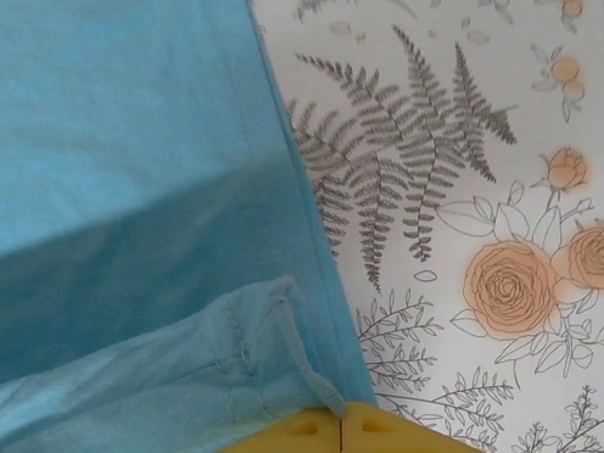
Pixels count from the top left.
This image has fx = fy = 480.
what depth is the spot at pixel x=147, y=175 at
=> About 18.4 cm.
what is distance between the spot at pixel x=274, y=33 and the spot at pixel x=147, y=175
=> About 7.9 cm.
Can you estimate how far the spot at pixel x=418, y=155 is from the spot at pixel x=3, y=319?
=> About 16.9 cm.
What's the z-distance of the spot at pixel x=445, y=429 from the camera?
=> About 18.1 cm.
